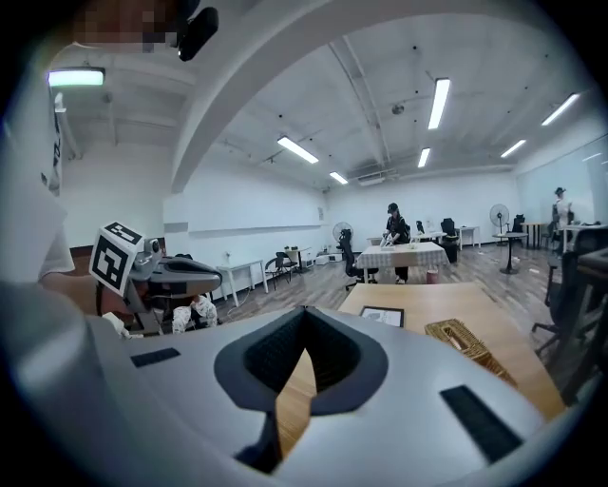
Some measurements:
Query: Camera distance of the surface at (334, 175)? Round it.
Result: Maybe 441 centimetres.
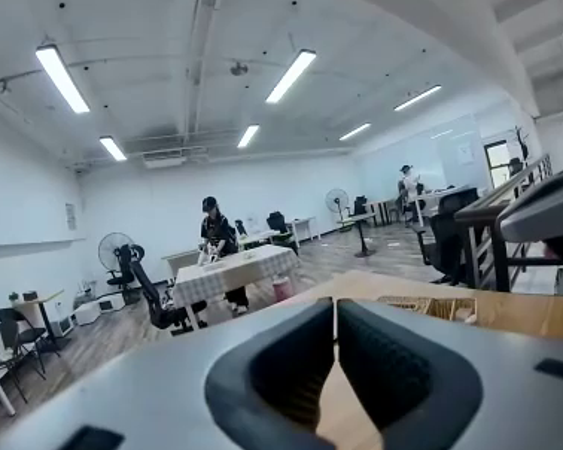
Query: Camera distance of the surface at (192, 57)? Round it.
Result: Maybe 276 centimetres.
